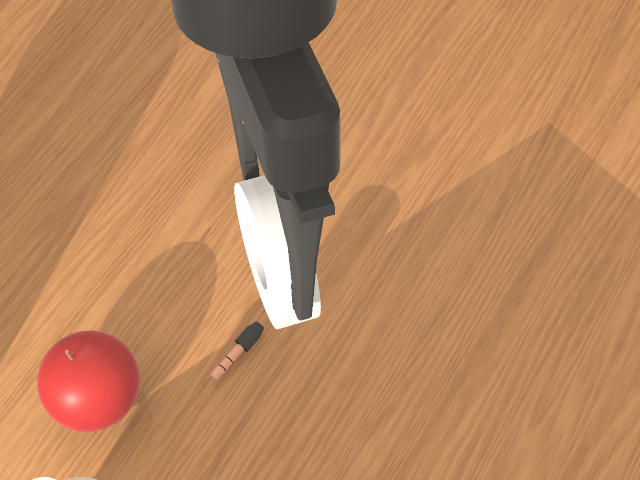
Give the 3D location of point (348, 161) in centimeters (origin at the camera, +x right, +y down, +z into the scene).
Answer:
(2.2, -6.1, 83.7)

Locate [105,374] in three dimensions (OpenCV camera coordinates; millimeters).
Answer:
(-139, 87, 700)

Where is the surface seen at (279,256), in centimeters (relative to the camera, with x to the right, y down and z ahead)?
(-1.7, 0.7, 45.2)

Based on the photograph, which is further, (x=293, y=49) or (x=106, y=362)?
(x=106, y=362)

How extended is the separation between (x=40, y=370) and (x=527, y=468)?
1.057 ft

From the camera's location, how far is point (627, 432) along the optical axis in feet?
2.213

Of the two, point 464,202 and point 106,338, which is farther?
point 464,202

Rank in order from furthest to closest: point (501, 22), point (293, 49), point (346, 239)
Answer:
1. point (501, 22)
2. point (346, 239)
3. point (293, 49)

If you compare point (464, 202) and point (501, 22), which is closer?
point (464, 202)

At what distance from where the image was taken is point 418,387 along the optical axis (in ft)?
2.354

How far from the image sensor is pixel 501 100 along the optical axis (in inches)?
33.25

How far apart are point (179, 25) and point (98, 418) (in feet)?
1.323

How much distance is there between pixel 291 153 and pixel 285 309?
129mm

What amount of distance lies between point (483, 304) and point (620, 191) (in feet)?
0.442

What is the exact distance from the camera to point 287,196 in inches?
14.77

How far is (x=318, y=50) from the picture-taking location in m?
0.911

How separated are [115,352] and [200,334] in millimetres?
77

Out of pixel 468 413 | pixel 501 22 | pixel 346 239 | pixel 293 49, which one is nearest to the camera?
pixel 293 49

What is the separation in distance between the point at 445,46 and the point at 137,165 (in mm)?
270

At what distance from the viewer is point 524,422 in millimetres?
690

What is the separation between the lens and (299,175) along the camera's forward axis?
35.6 cm

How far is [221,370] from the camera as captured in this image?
2.433ft

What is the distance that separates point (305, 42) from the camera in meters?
0.356
